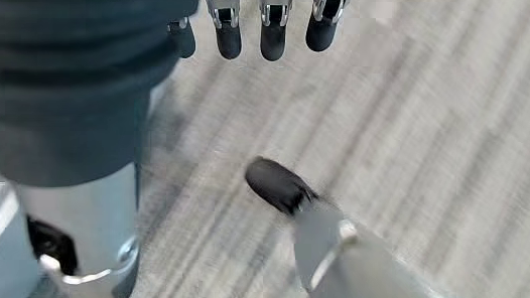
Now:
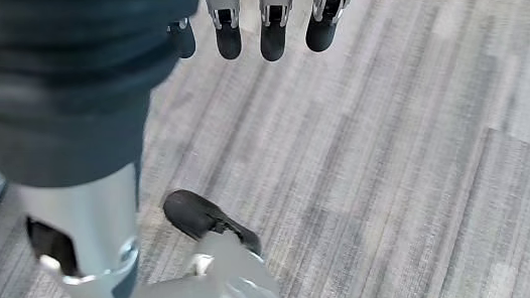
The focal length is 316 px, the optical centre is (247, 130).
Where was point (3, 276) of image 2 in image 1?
hidden
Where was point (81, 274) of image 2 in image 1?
on the gripper
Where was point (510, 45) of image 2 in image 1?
out of view
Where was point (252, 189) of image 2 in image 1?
[385, 200]
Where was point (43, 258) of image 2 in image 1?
on the gripper
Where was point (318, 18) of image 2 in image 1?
on the gripper
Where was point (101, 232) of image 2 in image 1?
on the gripper
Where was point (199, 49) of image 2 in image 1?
[339, 41]
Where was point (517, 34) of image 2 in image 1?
out of view
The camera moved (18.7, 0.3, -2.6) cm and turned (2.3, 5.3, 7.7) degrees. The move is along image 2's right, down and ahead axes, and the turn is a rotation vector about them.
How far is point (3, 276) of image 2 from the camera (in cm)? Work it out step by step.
In image 1: hidden, so can't triangulate
Depth by eye ≈ 54.1 cm
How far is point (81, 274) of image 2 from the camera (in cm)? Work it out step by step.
In image 1: it moves with the camera, so can't triangulate
Depth by eye ≈ 7.2 cm
